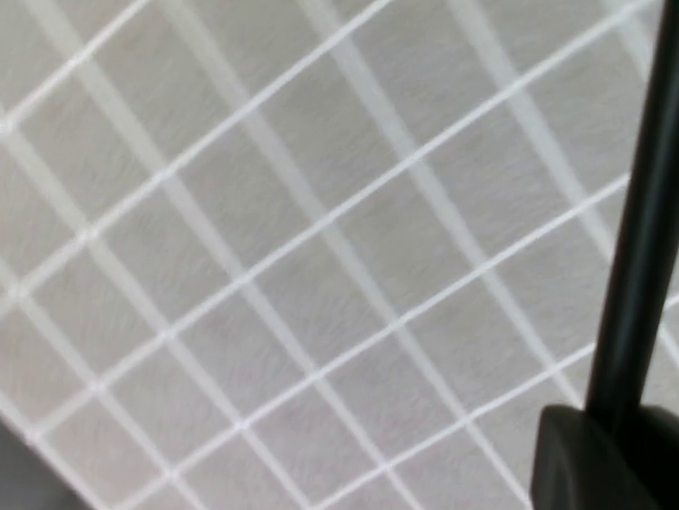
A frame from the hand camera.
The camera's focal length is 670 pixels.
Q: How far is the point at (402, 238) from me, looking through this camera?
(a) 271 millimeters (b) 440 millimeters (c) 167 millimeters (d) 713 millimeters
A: (a) 271 millimeters
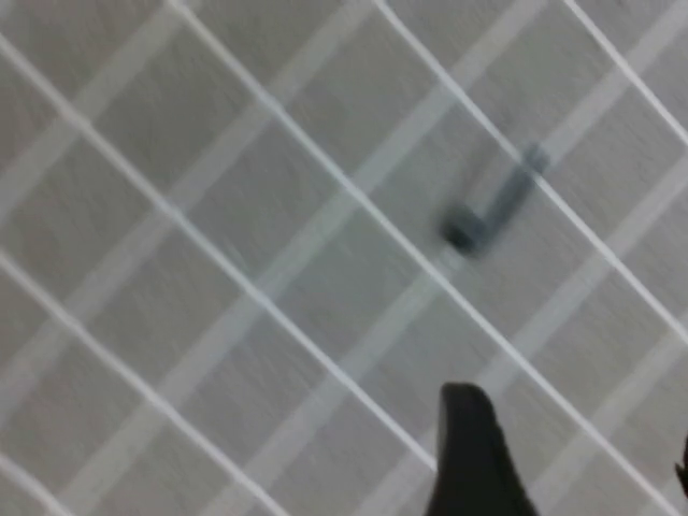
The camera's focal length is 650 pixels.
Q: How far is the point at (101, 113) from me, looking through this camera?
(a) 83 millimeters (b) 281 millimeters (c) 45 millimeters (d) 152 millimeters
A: (b) 281 millimeters
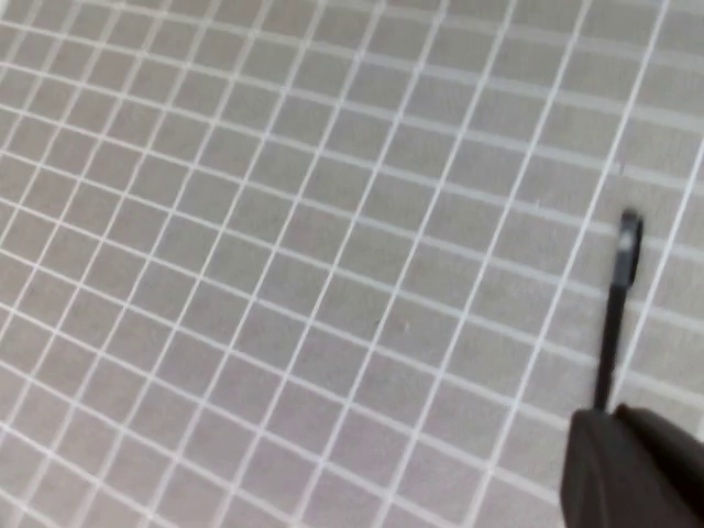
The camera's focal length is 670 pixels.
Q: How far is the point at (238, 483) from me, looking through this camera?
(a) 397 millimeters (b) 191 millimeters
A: (a) 397 millimeters
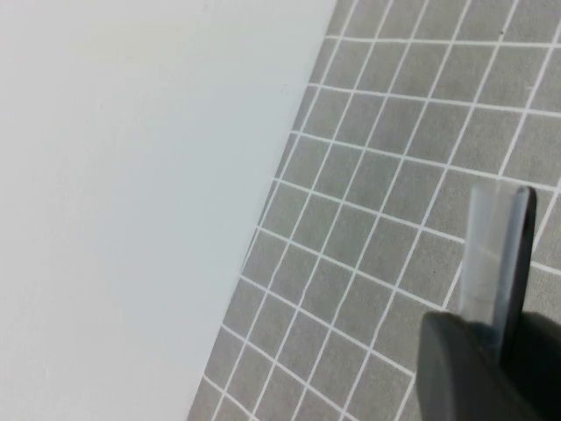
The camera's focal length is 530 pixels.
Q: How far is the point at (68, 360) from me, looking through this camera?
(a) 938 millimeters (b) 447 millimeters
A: (b) 447 millimeters
